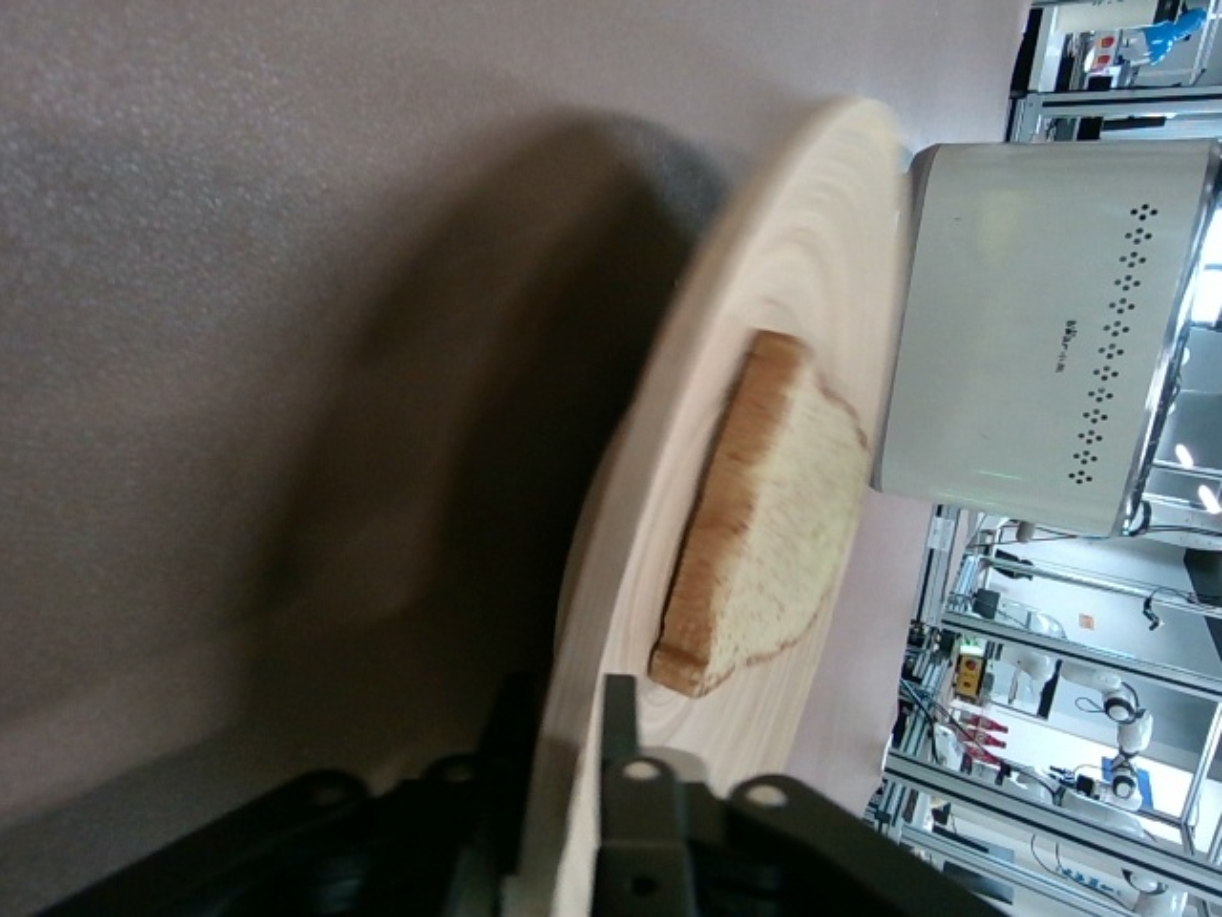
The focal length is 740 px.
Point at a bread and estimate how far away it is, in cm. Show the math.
Position in the image: (787, 472)
Edge pixels: (727, 677), (817, 373)
Span in the image = sqrt((817 - 727)^2 + (677 - 373)^2) = 317 px
Actual span: about 10.0 cm
Distance = focal length * actual span / span in the image = 740 * 10.0 / 317 = 23.3 cm
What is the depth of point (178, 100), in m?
0.101
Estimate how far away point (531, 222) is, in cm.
17.3
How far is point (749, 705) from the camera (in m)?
0.277
